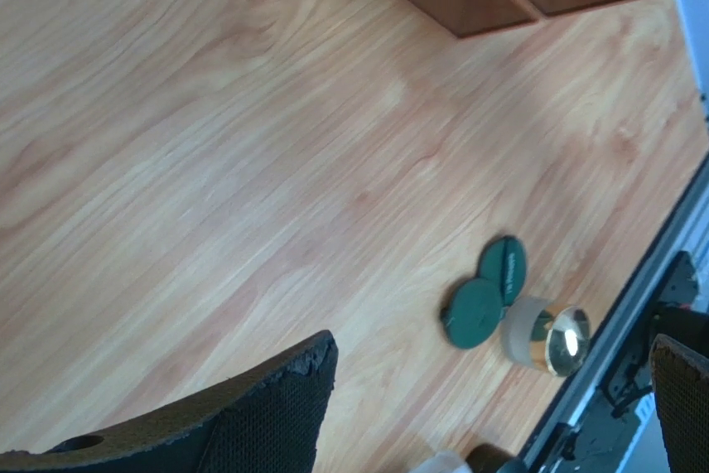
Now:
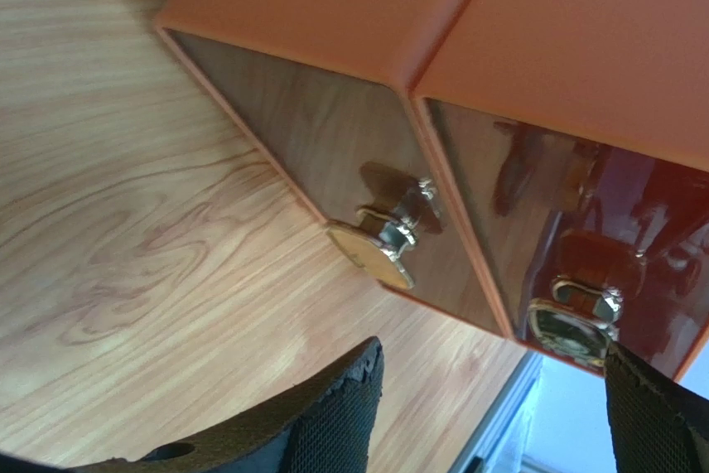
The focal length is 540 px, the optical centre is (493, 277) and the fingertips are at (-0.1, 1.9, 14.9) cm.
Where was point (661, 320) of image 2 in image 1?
out of view
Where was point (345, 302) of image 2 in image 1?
[432, 56]
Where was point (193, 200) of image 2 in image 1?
out of view
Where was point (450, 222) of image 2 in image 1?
out of view
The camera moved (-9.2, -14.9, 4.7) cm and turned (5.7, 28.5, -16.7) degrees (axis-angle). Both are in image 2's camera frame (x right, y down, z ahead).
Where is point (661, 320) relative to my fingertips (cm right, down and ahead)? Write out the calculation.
Same point in image 1: out of view, so can't triangulate
Depth by eye: about 14.4 cm
Right of the camera = (x - centre x) * depth / focal length = (661 - 493) * 14.4 / 540 = 4.5 cm
Down from the camera = (y - centre y) * depth / focal length = (320 - 277) * 14.4 / 540 = 1.1 cm
Offset = (right, down, depth) - fingertips = (4.5, 1.1, 14.4) - (-0.1, 1.9, 14.9) = (4.6, -0.8, -0.5) cm
Is that point where the fingertips would close? maybe
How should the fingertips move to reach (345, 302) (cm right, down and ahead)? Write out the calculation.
Same point in image 1: (432, 56)
Lens distortion: small
Without the rotation = (432, 56) rotated by (-5.7, -28.5, 16.7) degrees = (205, 34)
Disparity in y = 34 - 302 = -268 px
Pixels from centre = 34 - 277 = -243 px
Depth = (focal length * move down - pixels from centre * move ahead) / disparity = (540 * (-14.9) - (-243) * 4.7) / (-268) = (-8046 - (-1142.1)) / (-268) = -6903.9 / (-268) = 25.8 cm
Right of the camera = (x - centre x) * depth / focal length = (345 - 493) * 25.8 / 540 = -7.1 cm
Down from the camera = (y - centre y) * depth / focal length = (302 - 277) * 25.8 / 540 = 1.2 cm
Offset = (right, down, depth) - fingertips = (-7.1, 1.2, 25.8) - (-0.1, 1.9, 14.9) = (-7.0, -0.7, 10.9) cm
Is that point where the fingertips would close? no
